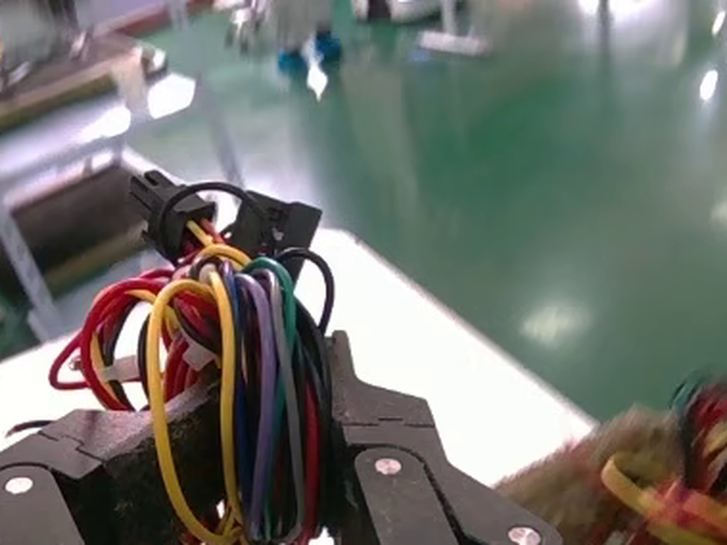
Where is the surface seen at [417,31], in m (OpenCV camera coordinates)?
(0.240, -1.169, 4.293)

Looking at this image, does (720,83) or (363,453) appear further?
(720,83)

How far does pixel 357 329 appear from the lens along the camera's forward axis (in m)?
0.999

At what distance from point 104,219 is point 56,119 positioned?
1.118 feet

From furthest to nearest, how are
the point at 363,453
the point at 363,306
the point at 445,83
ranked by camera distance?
the point at 445,83, the point at 363,306, the point at 363,453

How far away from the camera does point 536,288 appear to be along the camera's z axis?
2.229m

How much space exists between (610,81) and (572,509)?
3070mm

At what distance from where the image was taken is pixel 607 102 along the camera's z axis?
10.168 feet

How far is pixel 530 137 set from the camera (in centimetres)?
299.8

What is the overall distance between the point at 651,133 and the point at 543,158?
12.90 inches

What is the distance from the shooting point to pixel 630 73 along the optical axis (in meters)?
3.267

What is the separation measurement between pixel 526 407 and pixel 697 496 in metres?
0.494

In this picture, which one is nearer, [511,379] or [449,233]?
[511,379]

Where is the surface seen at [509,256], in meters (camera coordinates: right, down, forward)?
(0.386, -0.039, 2.383)

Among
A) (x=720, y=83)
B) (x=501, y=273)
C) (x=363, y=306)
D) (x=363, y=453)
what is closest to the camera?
(x=363, y=453)

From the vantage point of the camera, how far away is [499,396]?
84.3cm

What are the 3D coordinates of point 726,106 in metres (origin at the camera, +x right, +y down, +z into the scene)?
(1.123, -0.514, 2.883)

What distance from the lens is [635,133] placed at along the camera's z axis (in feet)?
9.342

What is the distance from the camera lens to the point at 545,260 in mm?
2337

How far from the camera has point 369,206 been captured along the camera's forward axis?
9.196 ft

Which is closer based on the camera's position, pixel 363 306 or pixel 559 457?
pixel 559 457

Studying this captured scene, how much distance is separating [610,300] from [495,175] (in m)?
0.801

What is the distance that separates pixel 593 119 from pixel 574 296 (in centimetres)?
103.0
